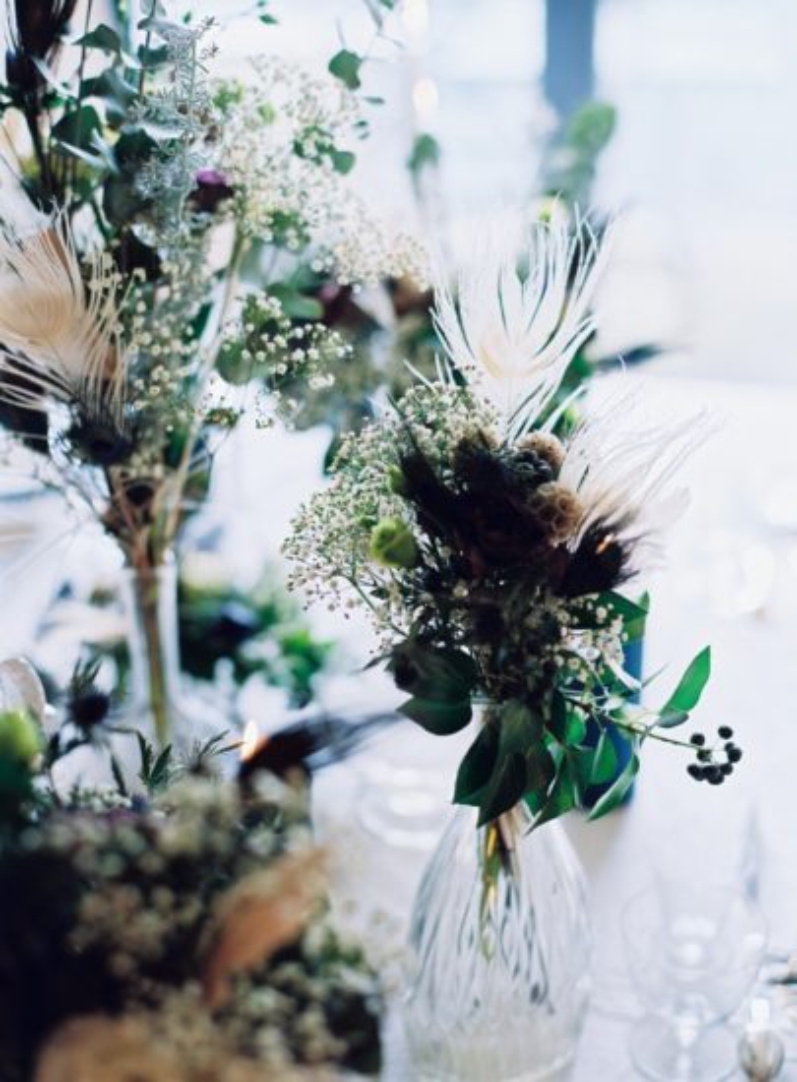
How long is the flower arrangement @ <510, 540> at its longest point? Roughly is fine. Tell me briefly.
Looks like 262 mm.

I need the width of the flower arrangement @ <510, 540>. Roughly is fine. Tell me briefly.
I'd say 178 mm.

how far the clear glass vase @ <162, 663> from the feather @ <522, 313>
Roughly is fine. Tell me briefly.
~369 mm

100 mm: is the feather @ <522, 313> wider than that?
No.

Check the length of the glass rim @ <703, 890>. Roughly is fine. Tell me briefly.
Probably 79 mm.

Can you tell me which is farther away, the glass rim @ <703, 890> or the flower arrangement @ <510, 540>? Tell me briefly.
It would be the glass rim.

